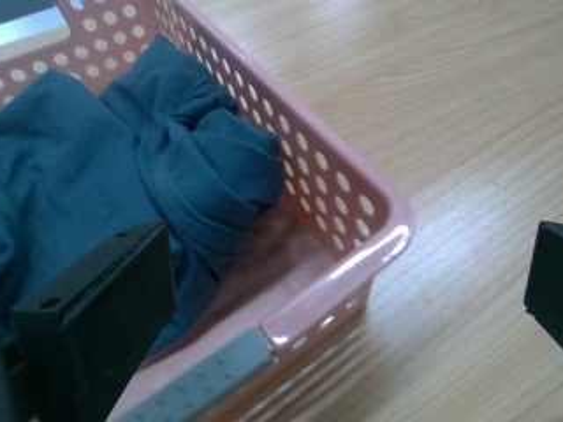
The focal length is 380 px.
How far away from the viewer does pixel (145, 166) sit, in centimeters? Return JSON.
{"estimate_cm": 20.6}

Determine the distance from pixel (453, 303) to pixel (372, 347). Measure in centimeters. Return JSON.
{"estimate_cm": 4.9}

Is the grey handle strip at (210, 380) farther from the camera than pixel (312, 269)? Return JSON.
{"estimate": false}

Which is the more distant of the basket at (331, 187) and pixel (479, 57)? Return JSON.
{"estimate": "pixel (479, 57)"}

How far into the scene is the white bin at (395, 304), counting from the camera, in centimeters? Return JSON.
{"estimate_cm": null}

